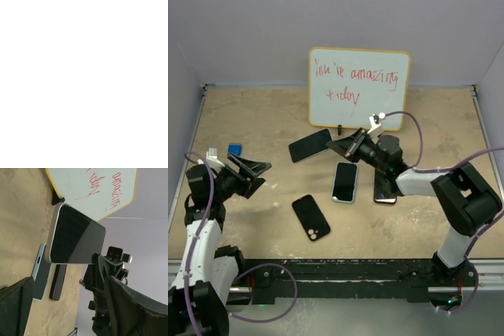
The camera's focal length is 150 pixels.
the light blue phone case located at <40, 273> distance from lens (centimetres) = 39.9
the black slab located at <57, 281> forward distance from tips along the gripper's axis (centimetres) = 19.9
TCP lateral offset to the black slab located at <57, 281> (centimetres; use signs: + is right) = -6.1
